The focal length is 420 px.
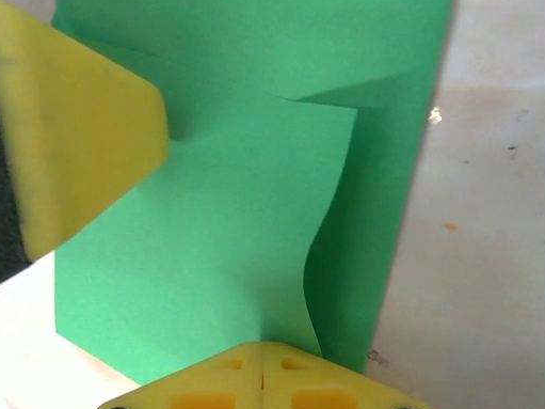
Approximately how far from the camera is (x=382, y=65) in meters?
0.071

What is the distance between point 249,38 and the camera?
0.081 m

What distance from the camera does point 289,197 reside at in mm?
83

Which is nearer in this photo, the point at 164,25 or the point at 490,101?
the point at 490,101

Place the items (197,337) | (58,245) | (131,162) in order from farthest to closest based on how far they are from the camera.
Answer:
(197,337), (131,162), (58,245)

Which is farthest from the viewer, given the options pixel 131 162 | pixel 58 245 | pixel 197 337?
pixel 197 337

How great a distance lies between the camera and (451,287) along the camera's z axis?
0.239 ft

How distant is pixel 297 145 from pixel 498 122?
34mm

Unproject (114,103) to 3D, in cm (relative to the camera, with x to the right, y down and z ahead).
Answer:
(-2.7, -1.7, 7.0)

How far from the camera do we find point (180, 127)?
9.3 cm

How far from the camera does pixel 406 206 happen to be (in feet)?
0.242

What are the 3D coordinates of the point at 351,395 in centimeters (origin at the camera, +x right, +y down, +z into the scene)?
(1.3, 3.1, 6.9)

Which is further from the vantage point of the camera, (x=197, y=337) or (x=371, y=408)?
(x=197, y=337)

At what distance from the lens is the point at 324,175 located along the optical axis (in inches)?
3.11

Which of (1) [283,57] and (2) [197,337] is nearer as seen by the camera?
(1) [283,57]

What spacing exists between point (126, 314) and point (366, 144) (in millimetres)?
79

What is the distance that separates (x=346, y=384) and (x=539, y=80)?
56 mm

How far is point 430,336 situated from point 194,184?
57 millimetres

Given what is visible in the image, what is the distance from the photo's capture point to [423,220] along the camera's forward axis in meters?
0.073

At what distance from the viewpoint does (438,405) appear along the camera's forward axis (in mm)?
78

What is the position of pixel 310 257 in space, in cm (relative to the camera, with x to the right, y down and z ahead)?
(0.8, 1.1, 8.4)

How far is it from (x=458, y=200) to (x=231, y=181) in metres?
0.044
